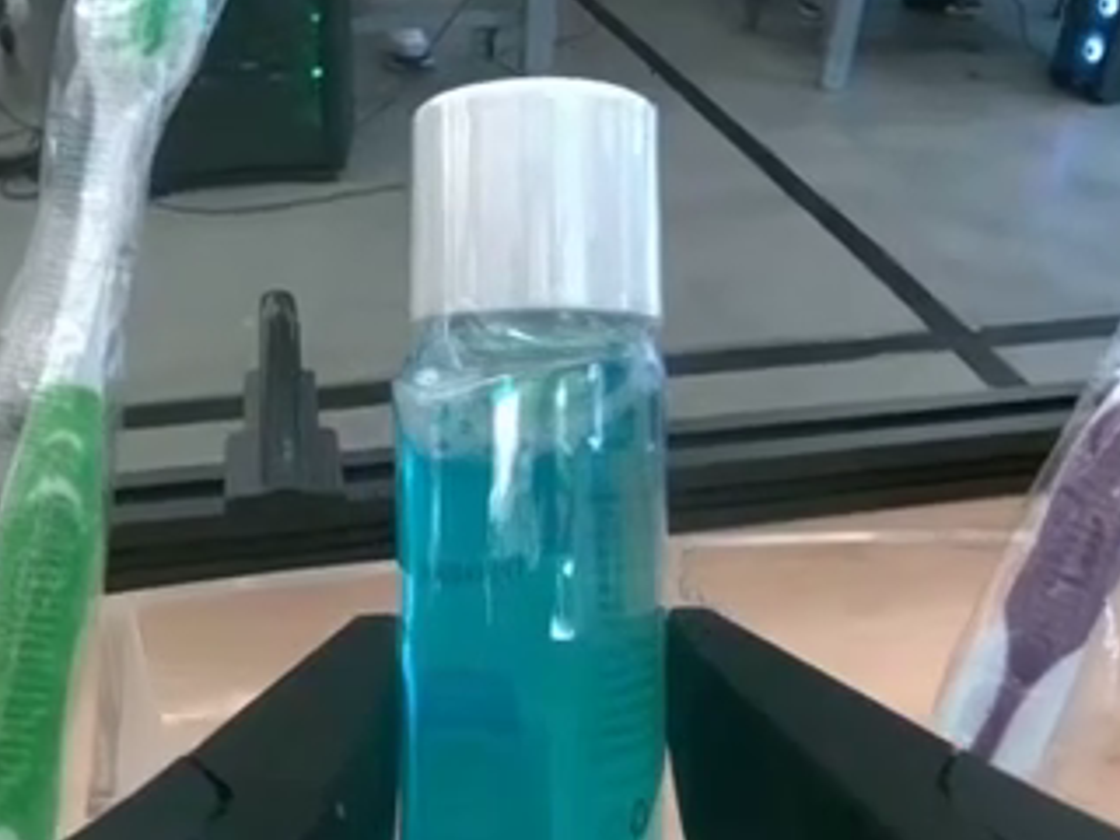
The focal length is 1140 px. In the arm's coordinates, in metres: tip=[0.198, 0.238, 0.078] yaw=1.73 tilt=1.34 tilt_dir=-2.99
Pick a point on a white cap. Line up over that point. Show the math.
White cap: at (537, 148)
Spot straight below the gripper: (542, 656)
Gap right in the image ≈ -0.003 m
Gap up in the image ≈ 0.013 m
Image right, in the arm's axes = (cos(yaw), sin(yaw)) = (cos(1.73), sin(1.73)) = (-0.159, 0.987)
Image up, in the arm's axes = (-sin(yaw), cos(yaw)) = (-0.987, -0.159)
Move = gap right × image right + gap up × image up = -0.003 × (-0.159, 0.987) + 0.013 × (-0.987, -0.159) = (-0.012, -0.005) m
New position = tip + move = (0.198, 0.238) + (-0.012, -0.005) = (0.186, 0.233) m
Length of the move = √((-0.012)² + (-0.005)²) = 0.013 m
Lined up before the move (within 0.02 m)? 0.013 < 0.02, so yes
